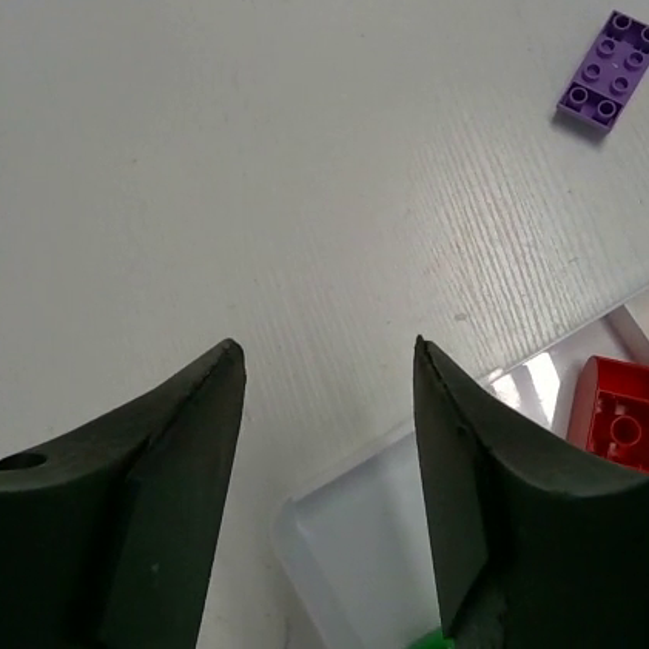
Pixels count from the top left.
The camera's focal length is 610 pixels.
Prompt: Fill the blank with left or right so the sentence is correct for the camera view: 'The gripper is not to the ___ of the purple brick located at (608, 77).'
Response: right

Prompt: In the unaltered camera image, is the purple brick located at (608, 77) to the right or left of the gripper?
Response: right

